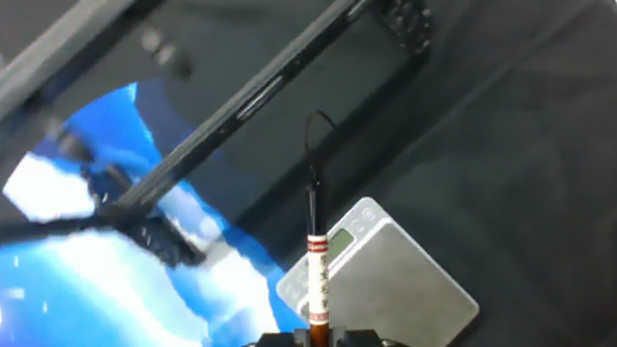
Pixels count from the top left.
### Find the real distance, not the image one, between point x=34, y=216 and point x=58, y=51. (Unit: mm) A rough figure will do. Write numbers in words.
Three hundred eighty-nine millimetres

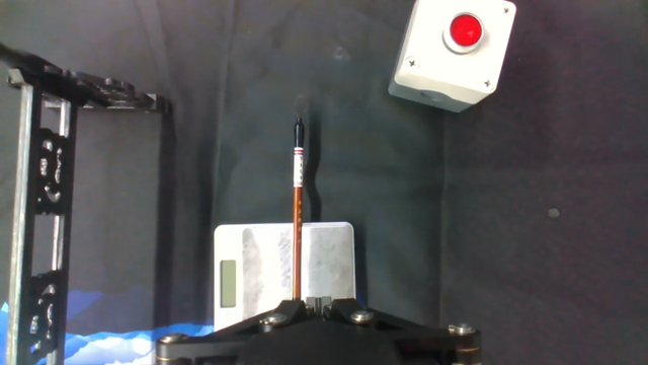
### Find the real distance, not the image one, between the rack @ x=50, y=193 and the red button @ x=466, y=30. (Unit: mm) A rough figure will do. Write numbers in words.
Three hundred twenty-six millimetres

